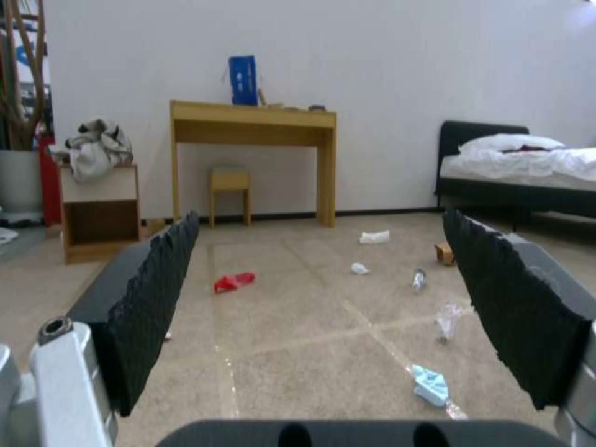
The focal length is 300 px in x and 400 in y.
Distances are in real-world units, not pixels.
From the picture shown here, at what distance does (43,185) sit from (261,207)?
1.879m

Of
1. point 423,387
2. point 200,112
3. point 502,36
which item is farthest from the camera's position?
point 502,36

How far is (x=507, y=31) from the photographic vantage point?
3.684 m

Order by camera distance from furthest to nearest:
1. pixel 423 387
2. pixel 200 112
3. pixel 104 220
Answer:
pixel 200 112 → pixel 104 220 → pixel 423 387

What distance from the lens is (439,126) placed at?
11.574ft

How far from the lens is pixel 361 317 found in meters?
1.225

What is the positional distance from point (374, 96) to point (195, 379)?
2.937m

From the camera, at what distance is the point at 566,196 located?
2381 millimetres

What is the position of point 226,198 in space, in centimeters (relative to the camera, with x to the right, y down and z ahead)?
(-69.3, -17.9, 286.0)

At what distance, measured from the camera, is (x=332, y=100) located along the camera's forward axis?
121.78 inches

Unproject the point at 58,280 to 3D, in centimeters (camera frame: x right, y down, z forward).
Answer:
(-121.9, 21.2, 151.0)

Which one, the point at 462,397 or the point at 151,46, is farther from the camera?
the point at 151,46

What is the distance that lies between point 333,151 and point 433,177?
5.082 ft

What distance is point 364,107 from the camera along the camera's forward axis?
3.209 m

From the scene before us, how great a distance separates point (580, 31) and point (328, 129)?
3.924 meters

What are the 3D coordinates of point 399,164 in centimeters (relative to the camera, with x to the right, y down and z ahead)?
(112.5, -50.3, 341.1)

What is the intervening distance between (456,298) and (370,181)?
6.610 ft

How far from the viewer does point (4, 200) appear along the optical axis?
2464 mm

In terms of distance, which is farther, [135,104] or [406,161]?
[406,161]

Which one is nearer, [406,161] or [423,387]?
[423,387]

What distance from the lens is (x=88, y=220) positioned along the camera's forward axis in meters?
1.881

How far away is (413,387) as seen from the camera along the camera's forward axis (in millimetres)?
850

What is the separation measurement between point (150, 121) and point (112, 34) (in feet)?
1.903
